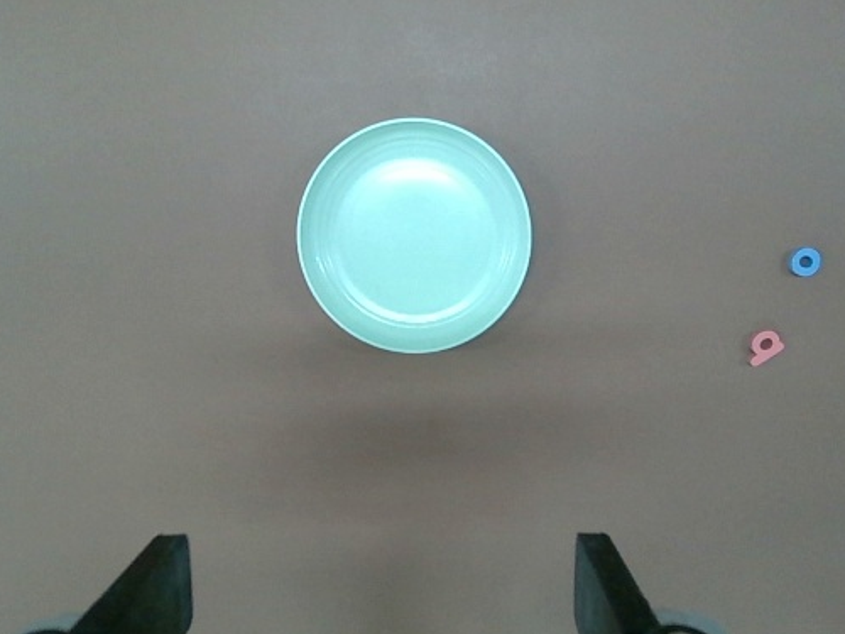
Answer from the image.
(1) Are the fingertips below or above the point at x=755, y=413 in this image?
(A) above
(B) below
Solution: B
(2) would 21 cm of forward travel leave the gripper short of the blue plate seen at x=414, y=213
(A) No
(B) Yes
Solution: B
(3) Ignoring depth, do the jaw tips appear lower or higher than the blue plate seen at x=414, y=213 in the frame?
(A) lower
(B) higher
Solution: A
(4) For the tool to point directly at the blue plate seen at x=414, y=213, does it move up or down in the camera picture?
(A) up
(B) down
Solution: A
